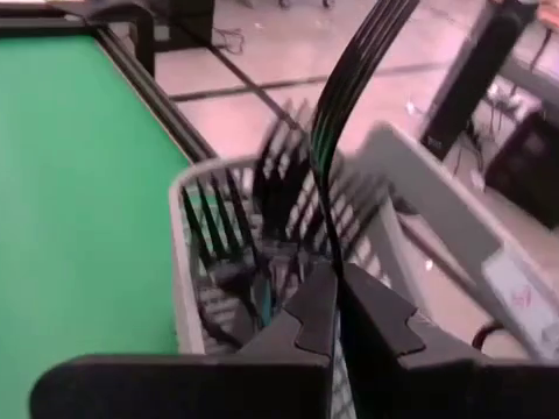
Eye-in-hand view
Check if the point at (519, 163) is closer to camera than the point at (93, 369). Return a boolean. False
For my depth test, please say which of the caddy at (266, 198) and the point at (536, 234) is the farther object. The point at (536, 234).
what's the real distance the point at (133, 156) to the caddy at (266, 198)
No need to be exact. 28 cm.
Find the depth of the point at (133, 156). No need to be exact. 40 cm.
